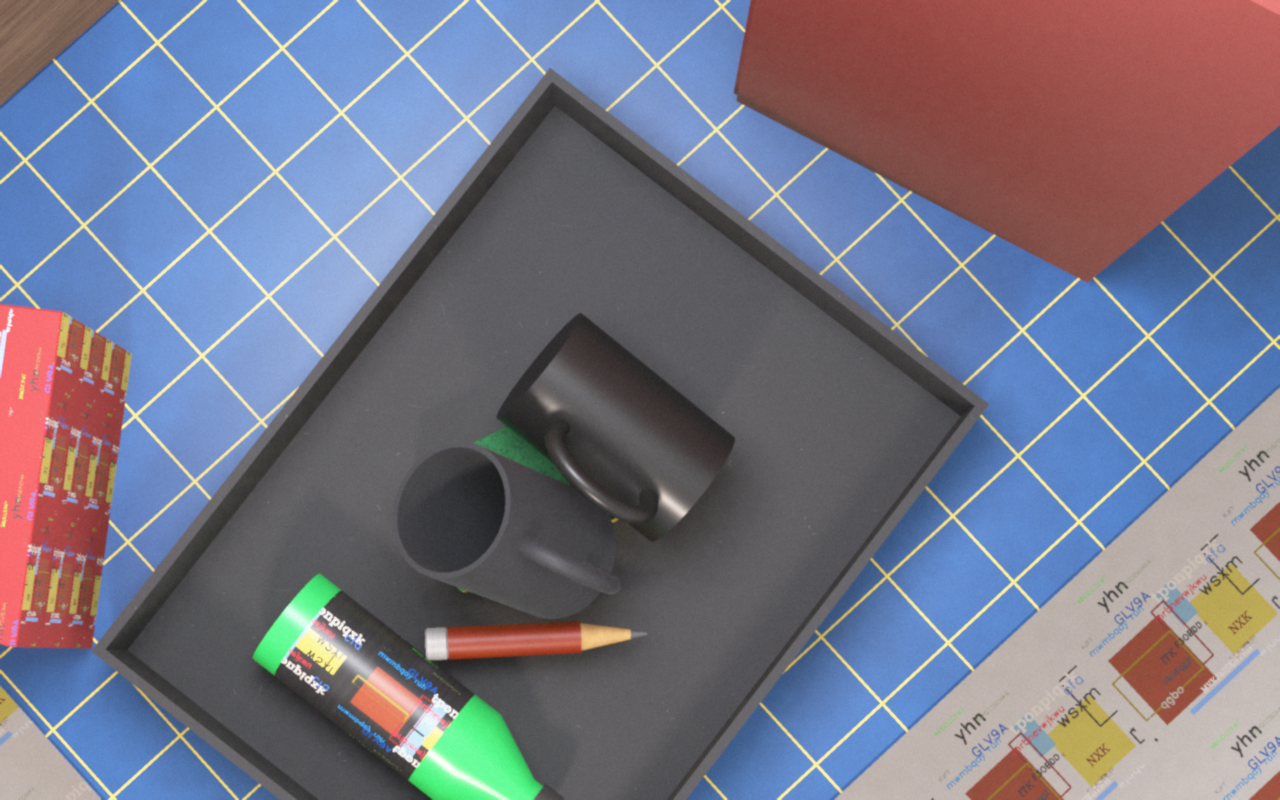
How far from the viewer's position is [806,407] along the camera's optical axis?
67.29 inches

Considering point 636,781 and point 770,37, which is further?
point 636,781

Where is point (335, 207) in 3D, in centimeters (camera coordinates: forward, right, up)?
(172.1, -17.3, 10.9)

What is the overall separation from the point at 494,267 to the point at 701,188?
0.14 meters

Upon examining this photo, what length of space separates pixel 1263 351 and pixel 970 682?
0.79m

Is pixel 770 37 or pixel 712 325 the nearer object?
pixel 770 37

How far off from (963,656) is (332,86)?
0.48 meters

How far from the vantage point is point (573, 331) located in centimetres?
160.4

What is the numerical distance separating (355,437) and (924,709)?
0.35 m

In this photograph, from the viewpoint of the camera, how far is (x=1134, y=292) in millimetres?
1718

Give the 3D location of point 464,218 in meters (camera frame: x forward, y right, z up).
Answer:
(1.711, -0.099, 0.102)

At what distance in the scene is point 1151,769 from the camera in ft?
8.06

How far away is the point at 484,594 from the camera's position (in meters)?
1.58

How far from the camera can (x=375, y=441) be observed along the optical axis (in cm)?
170.7

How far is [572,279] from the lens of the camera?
171.5cm

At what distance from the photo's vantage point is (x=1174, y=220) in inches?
67.79

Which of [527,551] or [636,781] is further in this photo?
[636,781]
